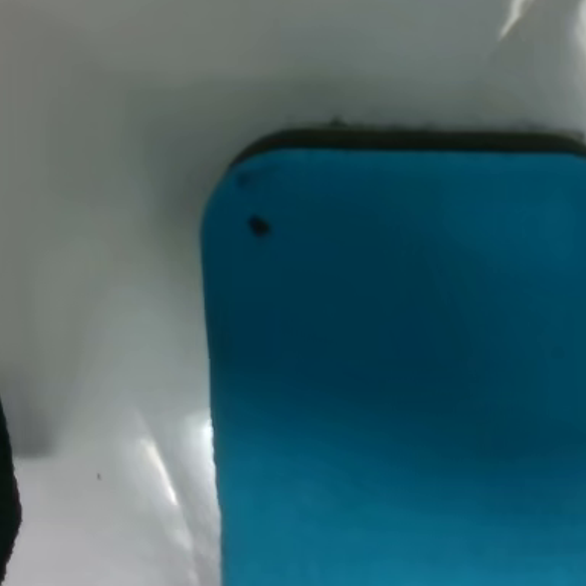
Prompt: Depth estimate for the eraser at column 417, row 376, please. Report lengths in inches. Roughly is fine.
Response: 4 inches, roughly.

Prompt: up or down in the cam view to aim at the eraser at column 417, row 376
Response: Nudge it up.

